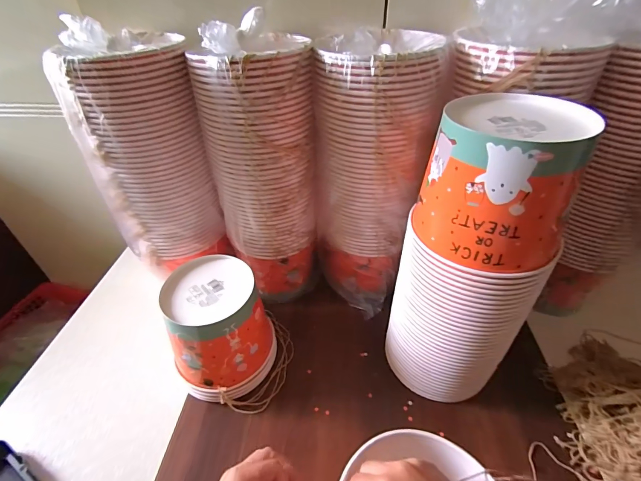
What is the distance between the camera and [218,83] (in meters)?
0.385

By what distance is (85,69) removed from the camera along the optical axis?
37.2cm

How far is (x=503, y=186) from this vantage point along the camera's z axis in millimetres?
294

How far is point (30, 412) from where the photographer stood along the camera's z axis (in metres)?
0.500

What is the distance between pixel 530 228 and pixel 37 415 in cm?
70.1

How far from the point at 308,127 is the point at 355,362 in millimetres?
377

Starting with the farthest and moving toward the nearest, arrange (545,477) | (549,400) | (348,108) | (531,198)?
(549,400) > (545,477) > (348,108) > (531,198)

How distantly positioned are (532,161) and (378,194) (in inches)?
8.32

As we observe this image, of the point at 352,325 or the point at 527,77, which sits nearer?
the point at 527,77

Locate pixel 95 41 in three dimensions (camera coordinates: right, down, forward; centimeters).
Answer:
(-29.2, -25.7, 40.6)

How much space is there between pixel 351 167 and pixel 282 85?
140 millimetres

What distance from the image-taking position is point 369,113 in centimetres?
40.2

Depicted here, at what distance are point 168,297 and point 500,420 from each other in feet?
1.647

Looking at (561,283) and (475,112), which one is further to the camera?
(561,283)

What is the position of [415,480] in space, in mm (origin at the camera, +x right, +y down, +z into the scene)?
(78, 198, 288)

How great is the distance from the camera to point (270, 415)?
0.499 meters

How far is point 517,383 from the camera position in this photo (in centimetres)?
52.2

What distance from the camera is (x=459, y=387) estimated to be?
1.569 ft

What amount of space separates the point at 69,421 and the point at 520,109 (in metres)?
0.719

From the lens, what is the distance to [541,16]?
0.368m

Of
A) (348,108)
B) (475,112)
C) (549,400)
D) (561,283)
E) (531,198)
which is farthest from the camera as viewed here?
(561,283)

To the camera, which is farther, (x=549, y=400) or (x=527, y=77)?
(x=549, y=400)

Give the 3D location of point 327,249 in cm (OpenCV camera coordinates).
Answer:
(1.0, 1.3, 57.2)
